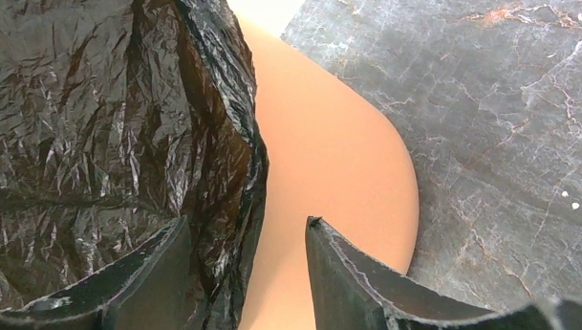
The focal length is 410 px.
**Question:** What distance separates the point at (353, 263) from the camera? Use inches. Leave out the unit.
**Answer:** 3.9

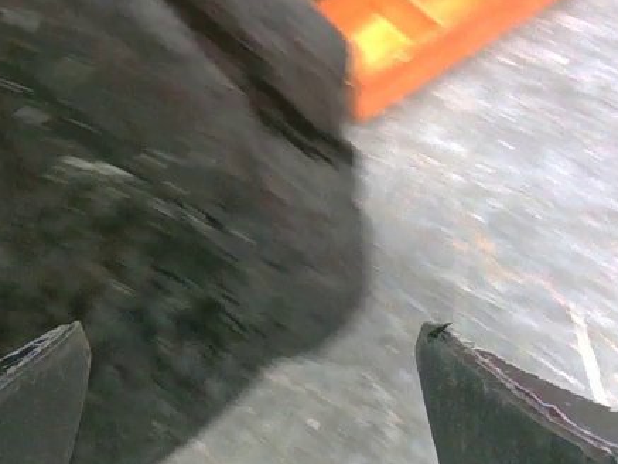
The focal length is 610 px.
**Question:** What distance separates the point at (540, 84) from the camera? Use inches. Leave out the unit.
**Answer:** 20.4

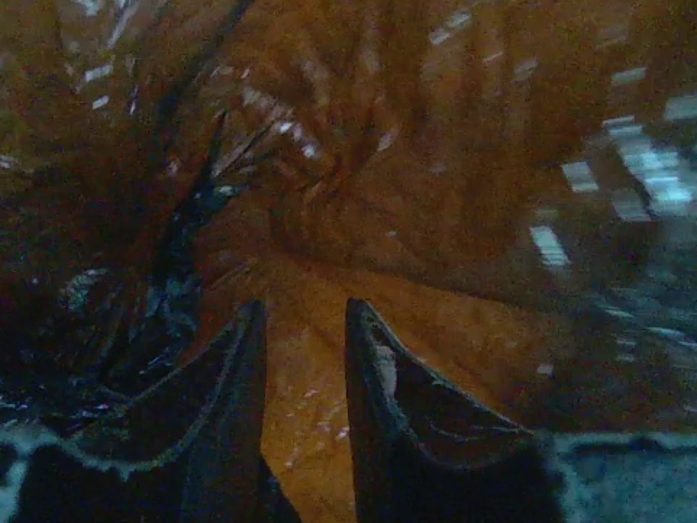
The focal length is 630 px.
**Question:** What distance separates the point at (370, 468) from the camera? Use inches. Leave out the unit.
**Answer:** 3.5

